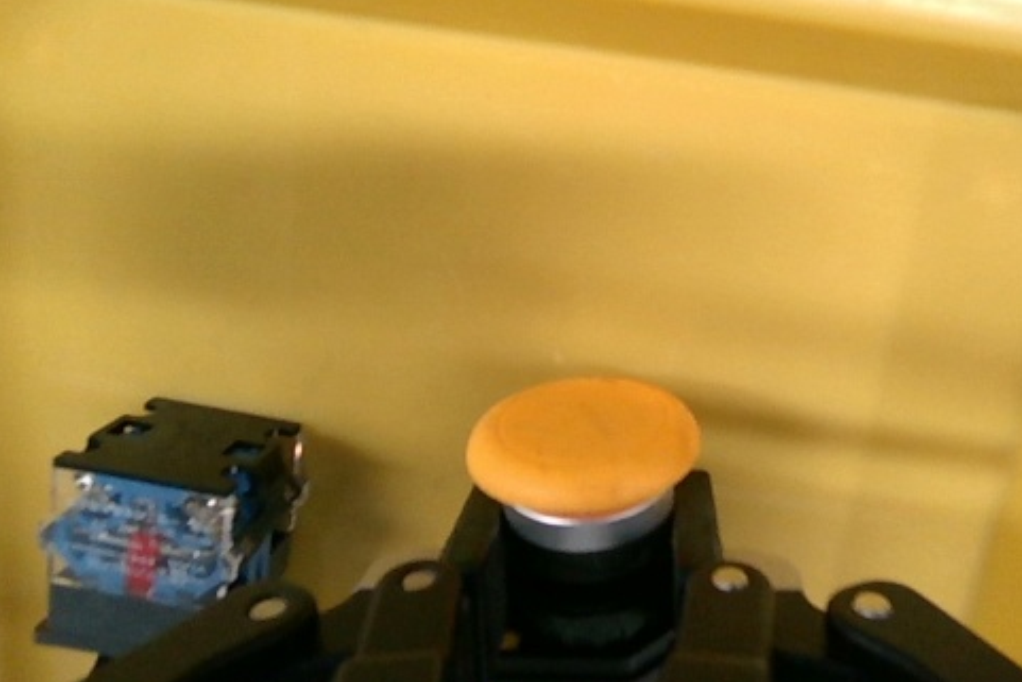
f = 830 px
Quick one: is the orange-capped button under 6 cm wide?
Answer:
Yes.
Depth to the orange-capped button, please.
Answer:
Approximately 13.4 cm.
